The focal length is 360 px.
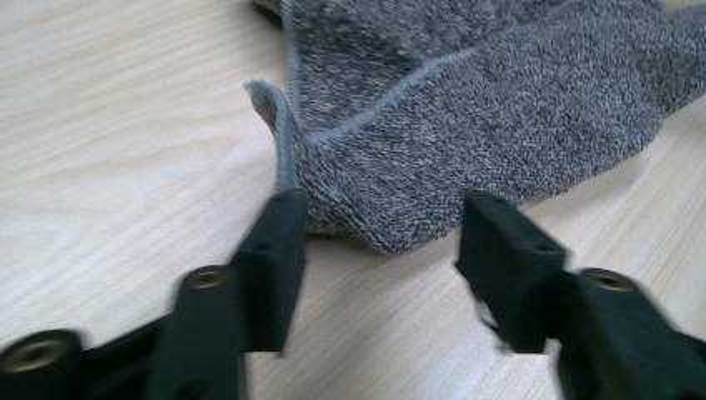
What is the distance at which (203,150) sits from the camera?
0.15 metres

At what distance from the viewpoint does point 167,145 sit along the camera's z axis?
0.15 m

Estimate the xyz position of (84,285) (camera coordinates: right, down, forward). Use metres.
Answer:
(-0.088, 0.028, 0.118)

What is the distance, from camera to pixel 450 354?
0.417 ft

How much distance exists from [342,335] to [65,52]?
0.579ft

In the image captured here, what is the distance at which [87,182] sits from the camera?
135 mm

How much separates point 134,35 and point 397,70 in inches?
5.16

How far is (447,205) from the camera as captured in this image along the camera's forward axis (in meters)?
0.14

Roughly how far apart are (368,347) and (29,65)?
0.19 meters

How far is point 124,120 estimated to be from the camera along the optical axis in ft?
0.50

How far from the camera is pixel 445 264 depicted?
14.3cm

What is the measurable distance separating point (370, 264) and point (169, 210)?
0.08m

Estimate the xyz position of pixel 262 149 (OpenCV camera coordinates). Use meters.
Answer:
(-0.039, -0.022, 0.157)

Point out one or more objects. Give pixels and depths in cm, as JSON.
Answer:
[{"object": "grey towel", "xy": [467, 125], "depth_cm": 16.2}]

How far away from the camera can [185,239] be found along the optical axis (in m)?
0.13

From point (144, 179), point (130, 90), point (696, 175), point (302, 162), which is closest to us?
point (302, 162)

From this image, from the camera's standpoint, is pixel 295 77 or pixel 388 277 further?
pixel 295 77

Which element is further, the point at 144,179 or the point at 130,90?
the point at 130,90
